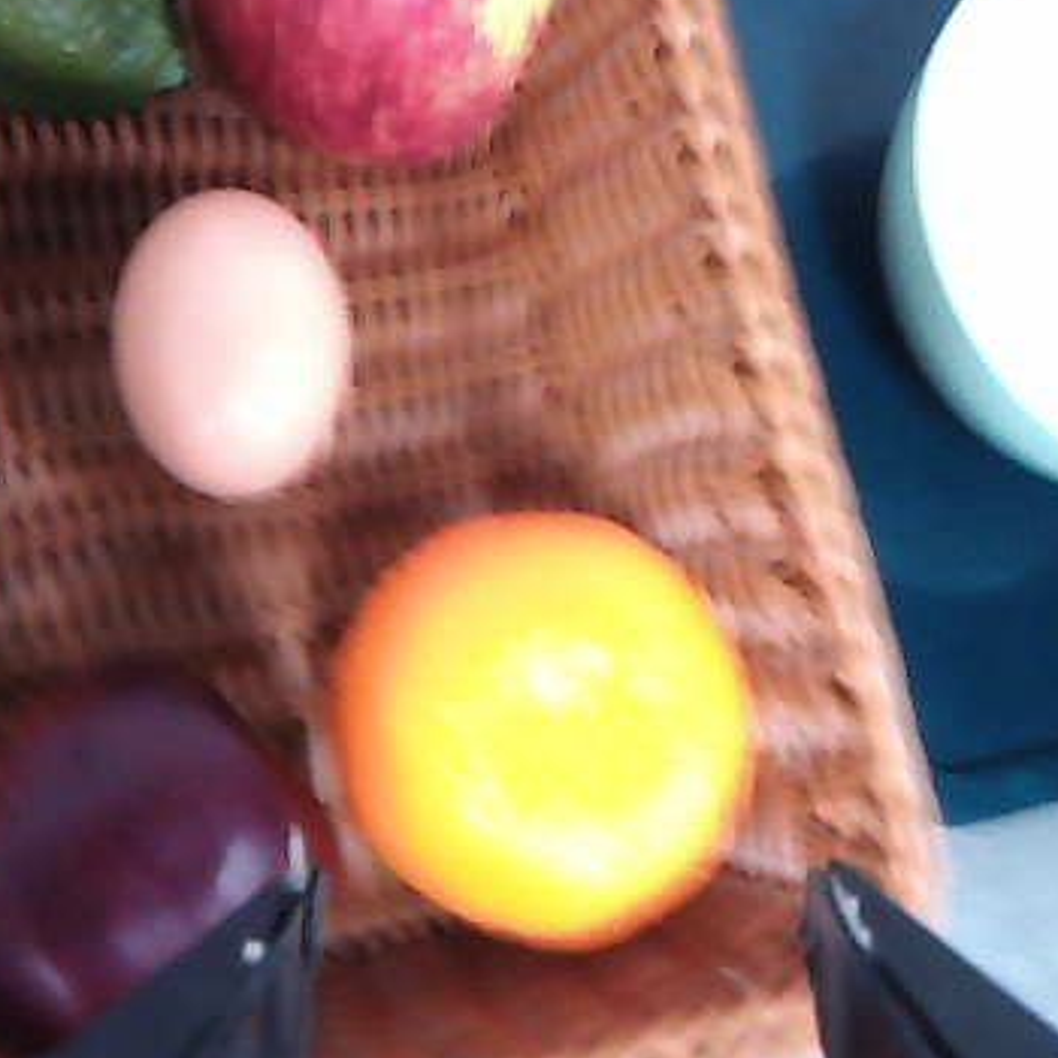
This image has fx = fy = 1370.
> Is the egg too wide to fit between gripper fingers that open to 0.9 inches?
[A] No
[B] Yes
[B]
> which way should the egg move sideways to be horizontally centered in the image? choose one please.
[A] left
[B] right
[B]
